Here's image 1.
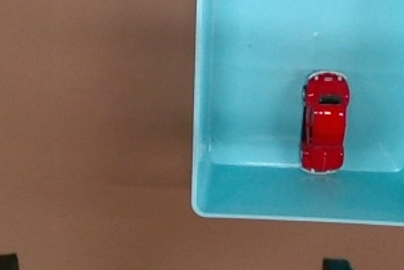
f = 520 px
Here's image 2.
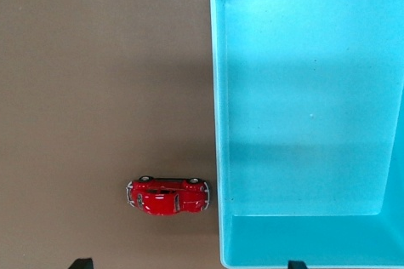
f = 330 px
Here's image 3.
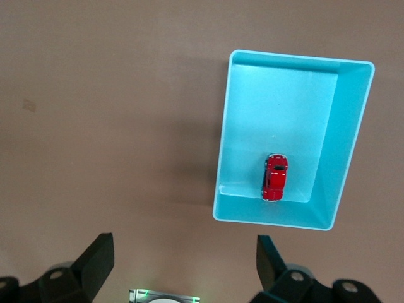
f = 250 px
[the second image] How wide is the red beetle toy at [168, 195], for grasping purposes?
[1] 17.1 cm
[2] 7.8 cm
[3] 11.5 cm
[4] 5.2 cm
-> 4
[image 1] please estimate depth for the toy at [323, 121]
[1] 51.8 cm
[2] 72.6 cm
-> 1
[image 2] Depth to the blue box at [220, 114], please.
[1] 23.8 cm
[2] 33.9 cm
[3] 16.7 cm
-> 2
